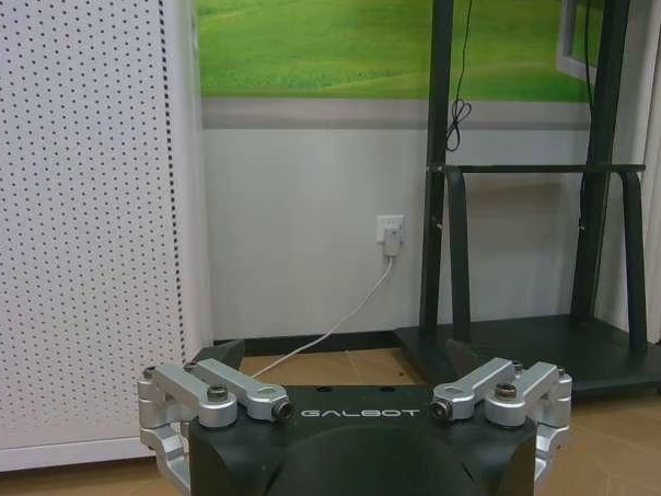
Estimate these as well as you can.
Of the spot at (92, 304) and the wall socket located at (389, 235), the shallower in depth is the spot at (92, 304).
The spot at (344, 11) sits 119.3 cm from the camera.
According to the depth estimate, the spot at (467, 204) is 134.4 cm from the camera.
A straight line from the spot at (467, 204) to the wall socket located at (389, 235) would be 27.1 cm long.
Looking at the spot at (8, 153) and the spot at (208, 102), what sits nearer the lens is the spot at (8, 153).
